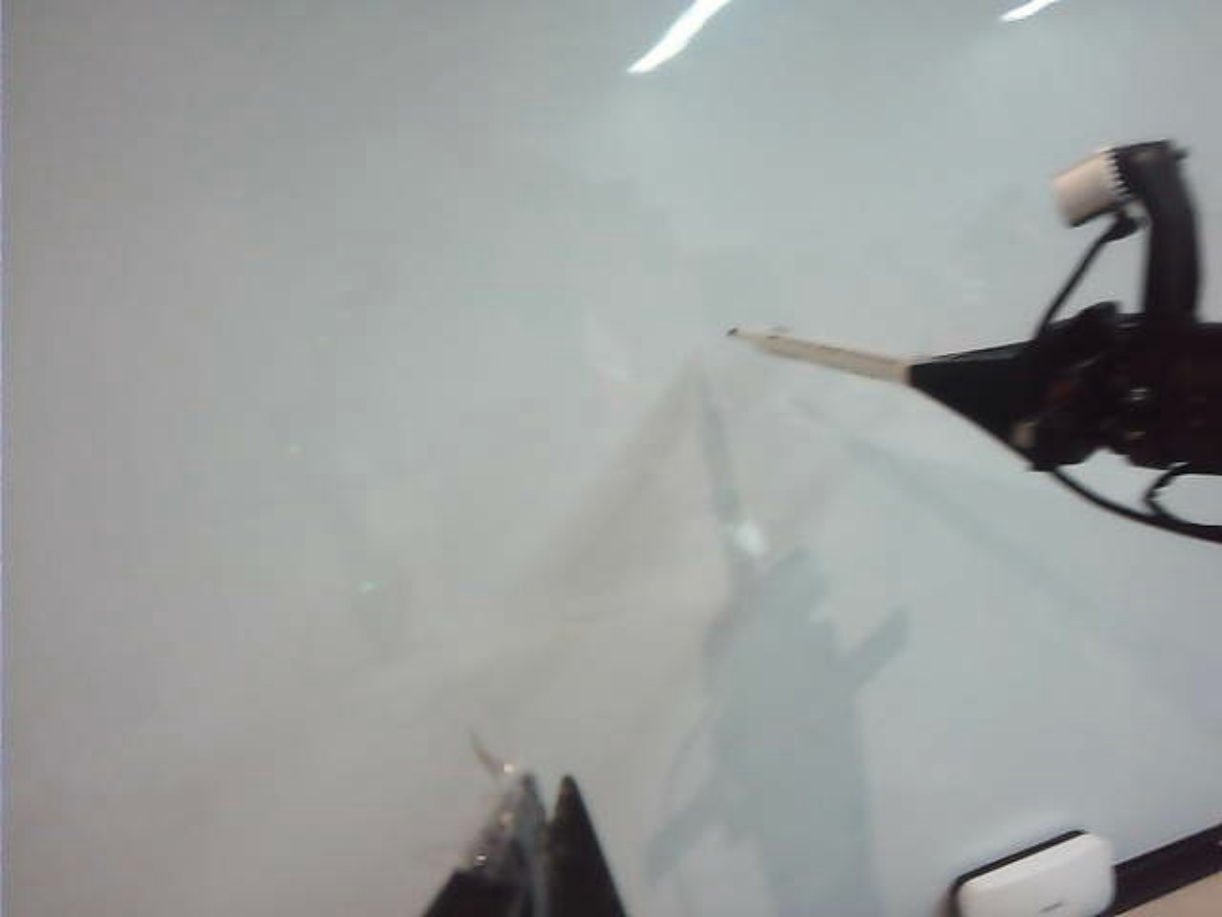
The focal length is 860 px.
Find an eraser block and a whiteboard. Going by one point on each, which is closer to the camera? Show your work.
Eraser block: at (1033, 875), depth ≈ 65.3 cm
Whiteboard: at (289, 383), depth ≈ 48.1 cm
Compare the depths: 48.1 < 65.3
Closer to the camera: whiteboard
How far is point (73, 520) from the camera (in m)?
0.464
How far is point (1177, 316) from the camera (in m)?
0.337
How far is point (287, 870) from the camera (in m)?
0.525
